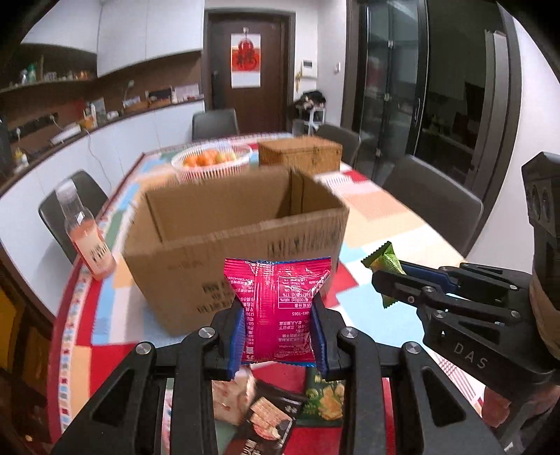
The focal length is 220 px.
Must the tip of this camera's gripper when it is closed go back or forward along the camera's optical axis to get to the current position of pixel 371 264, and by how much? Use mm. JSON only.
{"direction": "forward", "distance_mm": 33}

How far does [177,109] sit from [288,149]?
155.7cm

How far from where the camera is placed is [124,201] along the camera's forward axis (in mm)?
540

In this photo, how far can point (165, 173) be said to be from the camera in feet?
2.33

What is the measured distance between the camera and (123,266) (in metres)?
0.34

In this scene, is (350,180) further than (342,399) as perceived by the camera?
Yes

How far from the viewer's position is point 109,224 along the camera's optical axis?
438mm

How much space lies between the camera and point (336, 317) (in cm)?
9.0

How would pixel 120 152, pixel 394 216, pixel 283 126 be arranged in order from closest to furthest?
pixel 394 216 → pixel 120 152 → pixel 283 126

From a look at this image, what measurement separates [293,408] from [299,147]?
62.1cm

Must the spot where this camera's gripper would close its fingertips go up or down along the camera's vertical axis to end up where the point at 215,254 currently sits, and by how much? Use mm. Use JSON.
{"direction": "up", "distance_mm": 21}

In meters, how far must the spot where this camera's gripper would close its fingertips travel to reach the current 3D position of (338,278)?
0.23

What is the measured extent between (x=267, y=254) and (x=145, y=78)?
7.582 ft

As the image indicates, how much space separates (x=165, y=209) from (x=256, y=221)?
148 mm

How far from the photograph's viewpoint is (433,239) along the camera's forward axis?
0.42 metres

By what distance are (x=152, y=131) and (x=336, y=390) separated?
2.10m

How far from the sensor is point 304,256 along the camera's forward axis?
9.04 inches

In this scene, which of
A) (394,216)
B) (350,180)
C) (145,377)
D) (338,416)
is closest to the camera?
(145,377)

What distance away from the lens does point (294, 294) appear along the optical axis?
0.347 feet

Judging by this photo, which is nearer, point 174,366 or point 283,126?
point 174,366

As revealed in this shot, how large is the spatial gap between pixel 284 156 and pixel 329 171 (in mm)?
192

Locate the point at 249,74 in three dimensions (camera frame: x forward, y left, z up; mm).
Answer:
(1854, 305, 1809)

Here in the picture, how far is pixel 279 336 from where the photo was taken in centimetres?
10.0

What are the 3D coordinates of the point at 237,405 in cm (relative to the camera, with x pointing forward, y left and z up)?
(17.4, 4.2, -17.6)

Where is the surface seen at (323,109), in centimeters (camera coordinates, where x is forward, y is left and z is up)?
(195.6, -48.5, 136.7)

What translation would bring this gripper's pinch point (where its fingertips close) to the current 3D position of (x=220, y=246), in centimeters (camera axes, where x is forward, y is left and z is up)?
(5.2, 4.9, 2.8)

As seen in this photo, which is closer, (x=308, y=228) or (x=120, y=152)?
(x=308, y=228)
